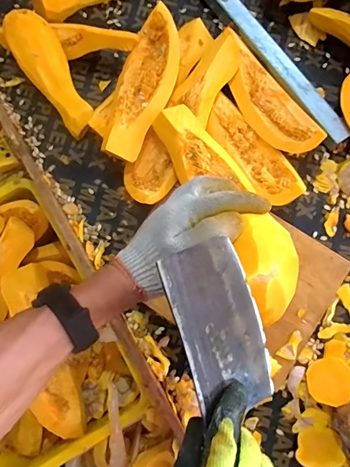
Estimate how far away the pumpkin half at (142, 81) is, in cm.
71.0
